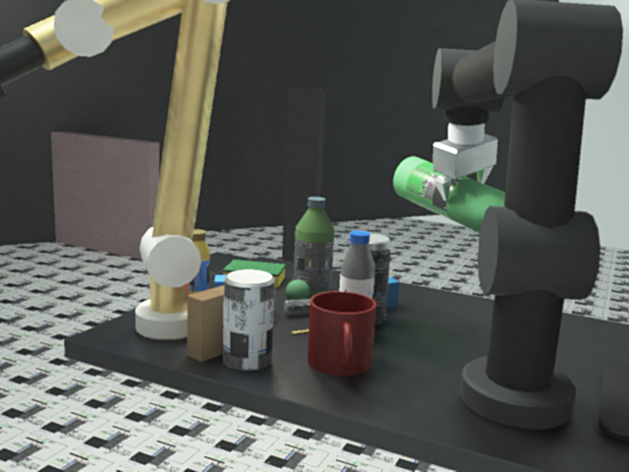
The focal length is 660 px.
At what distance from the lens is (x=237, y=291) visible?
84.0 cm

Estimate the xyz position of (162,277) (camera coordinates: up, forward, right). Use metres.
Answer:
(-0.059, 0.935, -0.214)

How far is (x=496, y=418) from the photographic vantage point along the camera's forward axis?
0.76 meters

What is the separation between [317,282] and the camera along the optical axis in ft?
3.75

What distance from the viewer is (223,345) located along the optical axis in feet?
2.88

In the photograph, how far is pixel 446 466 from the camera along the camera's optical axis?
718 mm

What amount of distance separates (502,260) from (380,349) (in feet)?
0.98

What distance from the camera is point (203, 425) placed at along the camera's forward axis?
2207mm

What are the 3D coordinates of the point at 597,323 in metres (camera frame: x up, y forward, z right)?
(-0.149, 1.104, 0.483)

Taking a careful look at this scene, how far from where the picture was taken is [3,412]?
224.0 centimetres

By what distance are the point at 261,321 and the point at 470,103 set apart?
55.2 cm

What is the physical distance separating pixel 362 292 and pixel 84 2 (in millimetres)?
547

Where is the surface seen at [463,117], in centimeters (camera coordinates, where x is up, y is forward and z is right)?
(20.8, 114.6, 26.2)

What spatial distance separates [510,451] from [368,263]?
1.150 feet

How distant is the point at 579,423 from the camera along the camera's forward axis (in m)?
0.77

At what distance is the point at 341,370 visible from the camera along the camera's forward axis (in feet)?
2.84

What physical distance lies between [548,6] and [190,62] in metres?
0.46
